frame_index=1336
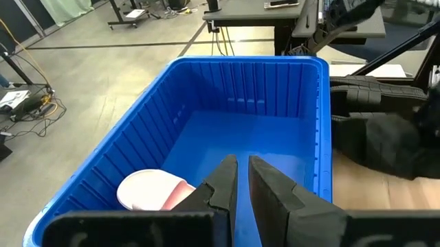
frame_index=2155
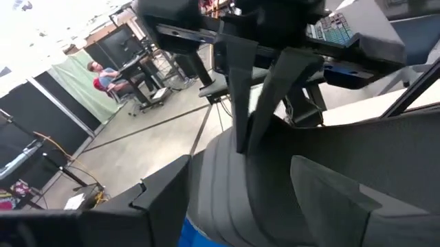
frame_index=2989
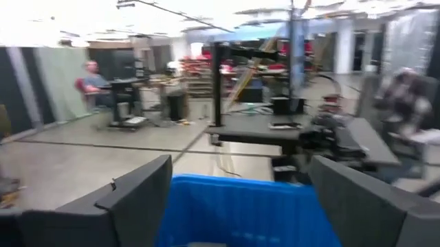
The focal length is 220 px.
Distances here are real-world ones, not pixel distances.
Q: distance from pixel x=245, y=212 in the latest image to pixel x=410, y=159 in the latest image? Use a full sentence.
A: The estimated distance from pixel x=410, y=159 in the latest image to pixel x=245, y=212 in the latest image is 64.8 inches.
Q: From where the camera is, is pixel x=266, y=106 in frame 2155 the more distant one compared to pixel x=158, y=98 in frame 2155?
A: no
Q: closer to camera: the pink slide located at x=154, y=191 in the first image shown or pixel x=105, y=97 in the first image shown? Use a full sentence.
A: Of pixel x=105, y=97 in the first image shown and the pink slide located at x=154, y=191 in the first image shown, the one nearer the lens is the pink slide located at x=154, y=191 in the first image shown.
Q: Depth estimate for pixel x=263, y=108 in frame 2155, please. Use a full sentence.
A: Looking through the camera, pixel x=263, y=108 in frame 2155 is about 6.1 inches away.
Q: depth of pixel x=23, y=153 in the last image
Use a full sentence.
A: The z-distance from the camera to pixel x=23, y=153 in the last image is 140.5 inches.
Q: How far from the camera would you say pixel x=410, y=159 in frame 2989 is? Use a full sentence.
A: Seen from the camera, pixel x=410, y=159 in frame 2989 lies at a depth of 61.4 inches.
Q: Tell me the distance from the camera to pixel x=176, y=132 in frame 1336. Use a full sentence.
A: The z-distance from the camera to pixel x=176, y=132 in frame 1336 is 26.9 inches.
